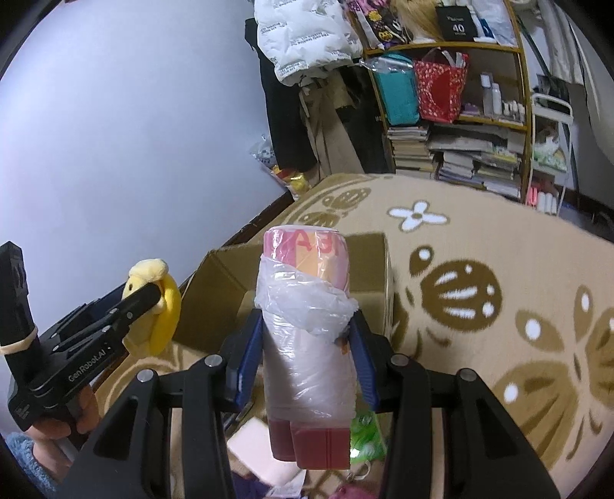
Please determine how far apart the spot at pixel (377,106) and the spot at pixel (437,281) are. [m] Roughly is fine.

It comes to 1.07 meters.

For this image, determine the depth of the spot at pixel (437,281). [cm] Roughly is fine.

I'd say 29 centimeters.

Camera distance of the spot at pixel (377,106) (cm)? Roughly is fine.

I'd say 99 centimeters.

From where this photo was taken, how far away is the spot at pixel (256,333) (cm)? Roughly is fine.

Maybe 10 centimeters.

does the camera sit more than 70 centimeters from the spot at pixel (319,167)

yes

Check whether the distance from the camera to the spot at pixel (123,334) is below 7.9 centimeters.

no

